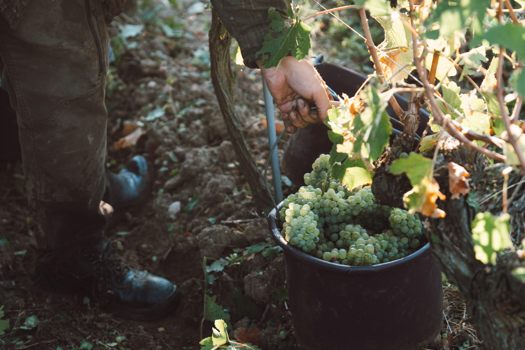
How much distance separates the camera from the bucket rim seen at (x=328, y=264) in cm?
Approx. 98.4 centimeters

How long does the bucket rim seen at (x=328, y=264) measure from end to end in cm?
Approx. 26.2 centimeters

